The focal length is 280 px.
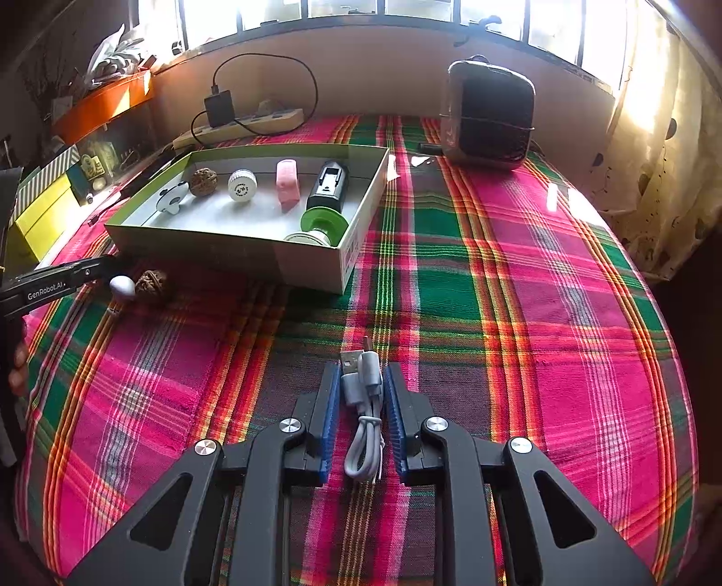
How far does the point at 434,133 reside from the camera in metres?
0.376

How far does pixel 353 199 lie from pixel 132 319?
0.200 meters

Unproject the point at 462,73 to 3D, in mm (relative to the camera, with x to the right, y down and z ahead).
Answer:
(108, -239, 201)

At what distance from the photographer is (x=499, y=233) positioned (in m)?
0.202

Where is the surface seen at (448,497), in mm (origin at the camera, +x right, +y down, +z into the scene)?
(20, 43, 48)

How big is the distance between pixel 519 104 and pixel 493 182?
105mm

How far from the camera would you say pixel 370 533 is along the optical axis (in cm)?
8.3

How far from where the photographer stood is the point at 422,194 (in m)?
0.235

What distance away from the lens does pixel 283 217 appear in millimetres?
210

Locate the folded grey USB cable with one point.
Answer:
(363, 406)

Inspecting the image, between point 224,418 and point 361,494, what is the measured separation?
72 millimetres

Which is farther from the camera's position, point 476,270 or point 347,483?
point 476,270

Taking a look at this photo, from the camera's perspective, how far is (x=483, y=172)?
27.7 centimetres

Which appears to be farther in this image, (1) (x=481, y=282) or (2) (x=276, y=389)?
(1) (x=481, y=282)

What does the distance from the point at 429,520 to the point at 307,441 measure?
6.8 cm

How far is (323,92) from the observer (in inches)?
16.60

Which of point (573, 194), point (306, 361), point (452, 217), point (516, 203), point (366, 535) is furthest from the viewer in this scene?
point (573, 194)

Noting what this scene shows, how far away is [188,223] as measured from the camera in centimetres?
21.5
